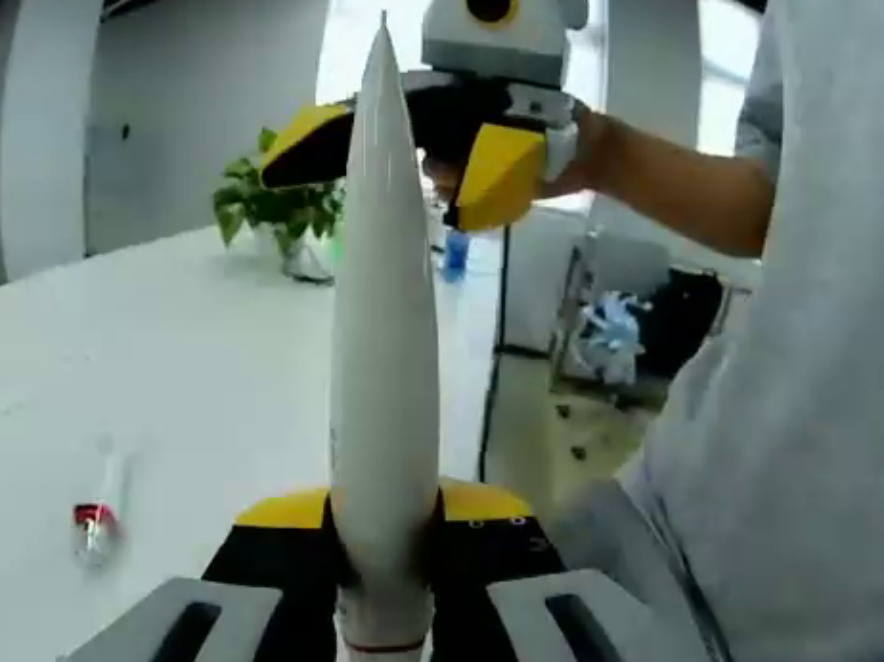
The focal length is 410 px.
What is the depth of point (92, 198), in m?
2.83
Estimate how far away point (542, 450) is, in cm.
155.7
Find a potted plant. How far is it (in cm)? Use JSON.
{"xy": [272, 203], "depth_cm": 98.0}
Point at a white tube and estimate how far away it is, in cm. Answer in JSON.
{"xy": [383, 356], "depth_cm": 8.1}
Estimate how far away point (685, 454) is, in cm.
16.8
